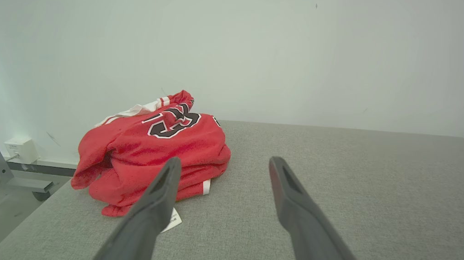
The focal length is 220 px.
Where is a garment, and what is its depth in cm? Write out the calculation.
Position in the image: (155, 132)
Opposite edges: (71, 181), (223, 133)
Size in the image = sqrt((223 - 71)^2 + (181 - 133)^2) = 159 px
Actual size ≈ 21.1 cm
Distance = focal length * actual size / size in the image = 220 * 21.1 / 159 = 29.2 cm
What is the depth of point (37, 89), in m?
0.707
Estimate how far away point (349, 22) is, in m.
0.520
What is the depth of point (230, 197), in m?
0.280
